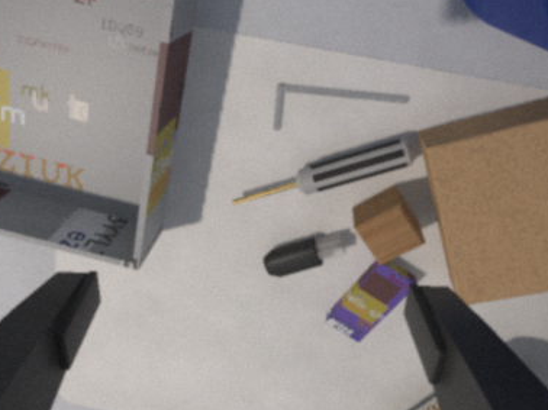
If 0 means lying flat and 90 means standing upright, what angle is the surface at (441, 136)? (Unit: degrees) 89 deg
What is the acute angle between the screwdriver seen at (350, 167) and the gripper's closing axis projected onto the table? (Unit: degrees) 23 deg
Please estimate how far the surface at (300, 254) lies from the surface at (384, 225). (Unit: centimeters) 5 centimetres
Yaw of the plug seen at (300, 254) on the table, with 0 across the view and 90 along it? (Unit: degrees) 23 deg
